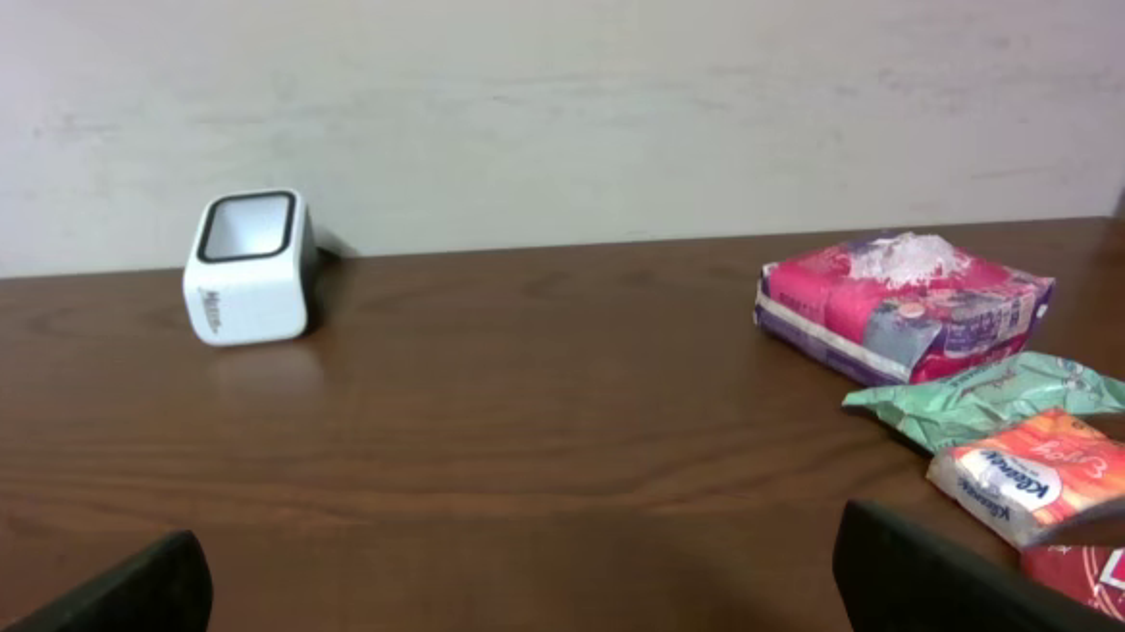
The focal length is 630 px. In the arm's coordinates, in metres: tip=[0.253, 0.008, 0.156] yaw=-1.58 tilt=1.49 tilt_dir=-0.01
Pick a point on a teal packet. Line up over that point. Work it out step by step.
Teal packet: at (952, 411)
Where the gripper would land: below the image
Offset right in the image ≈ 0.225 m
Offset up in the image ≈ 0.198 m
Image right, in the arm's axes = (cos(yaw), sin(yaw)) = (cos(-1.58), sin(-1.58)) = (-0.009, -1.000)
Image up, in the arm's axes = (-sin(yaw), cos(yaw)) = (1.000, -0.009)
Move = offset right · image right + offset up · image up = 0.225 · (-0.009, -1.000) + 0.198 · (1.000, -0.009) = (0.196, -0.227) m
Goal = tip + move = (0.253, 0.008) + (0.196, -0.227) = (0.449, -0.219) m
Distance to move = √(0.196² + (-0.227)²) = 0.300 m
Lined up before moving (within 0.02 m)? 0.300 ≥ 0.02, so no
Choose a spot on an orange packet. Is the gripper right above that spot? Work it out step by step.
Orange packet: at (1037, 474)
Where the gripper would land: below the image
Offset right in the image ≈ 0.235 m
Offset up in the image ≈ 0.150 m
Image right, in the arm's axes = (cos(yaw), sin(yaw)) = (cos(-1.58), sin(-1.58)) = (-0.009, -1.000)
Image up, in the arm's axes = (-sin(yaw), cos(yaw)) = (1.000, -0.009)
Move = offset right · image right + offset up · image up = 0.235 · (-0.009, -1.000) + 0.150 · (1.000, -0.009) = (0.148, -0.236) m
Goal = tip + move = (0.253, 0.008) + (0.148, -0.236) = (0.401, -0.228) m
Distance to move = √(0.148² + (-0.236)²) = 0.279 m
Lined up (within 0.02 m)? 0.279 ≥ 0.02, so no
